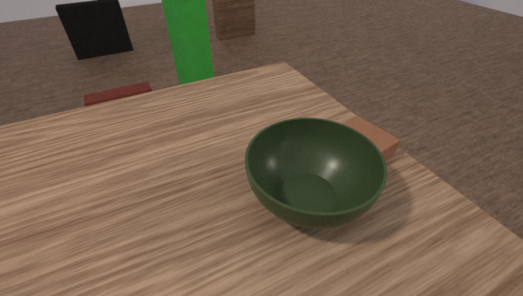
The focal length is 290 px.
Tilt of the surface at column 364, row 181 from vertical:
37 degrees
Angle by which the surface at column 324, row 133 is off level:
76 degrees
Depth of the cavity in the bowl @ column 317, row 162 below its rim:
56 mm
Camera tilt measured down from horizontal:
41 degrees
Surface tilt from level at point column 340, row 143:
68 degrees
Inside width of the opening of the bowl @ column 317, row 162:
136 mm
